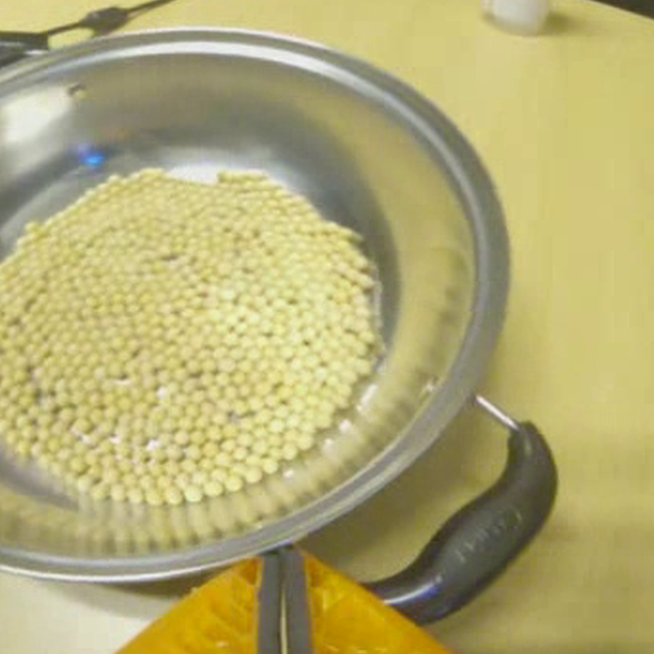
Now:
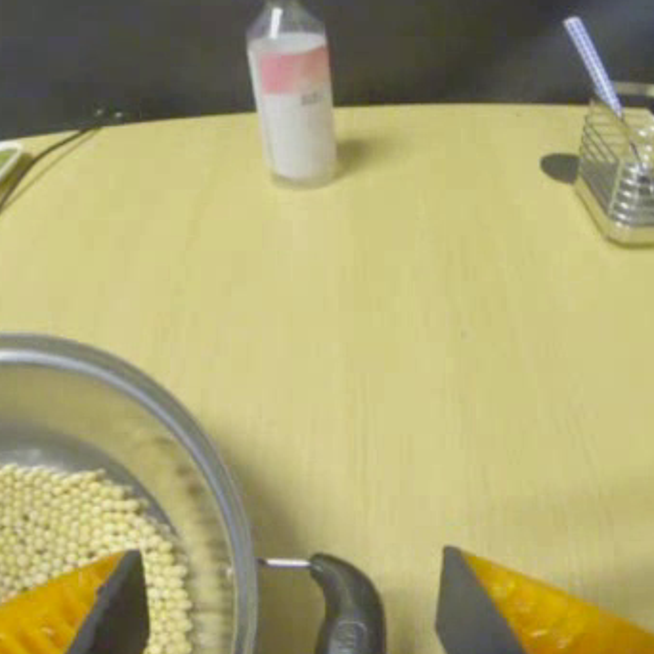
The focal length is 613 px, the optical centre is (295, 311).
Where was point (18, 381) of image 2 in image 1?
[252, 81]
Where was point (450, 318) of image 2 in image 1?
[629, 170]
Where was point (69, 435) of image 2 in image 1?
[281, 144]
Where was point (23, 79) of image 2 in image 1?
out of view
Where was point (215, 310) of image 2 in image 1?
hidden
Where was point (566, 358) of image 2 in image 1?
out of view
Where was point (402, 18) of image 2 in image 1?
out of view
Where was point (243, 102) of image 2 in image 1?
out of view
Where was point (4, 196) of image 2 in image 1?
out of view
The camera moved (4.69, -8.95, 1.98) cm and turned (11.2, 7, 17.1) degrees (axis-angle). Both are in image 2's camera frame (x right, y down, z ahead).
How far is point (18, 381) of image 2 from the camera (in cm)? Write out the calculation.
Match in image 1: (252, 81)
Lens distortion: too large to triangulate
Estimated depth ≈ 26.2 cm
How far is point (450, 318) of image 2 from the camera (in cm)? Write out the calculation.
Match in image 1: (629, 170)
Lens distortion: too large to triangulate
Estimated depth ≈ 36.9 cm
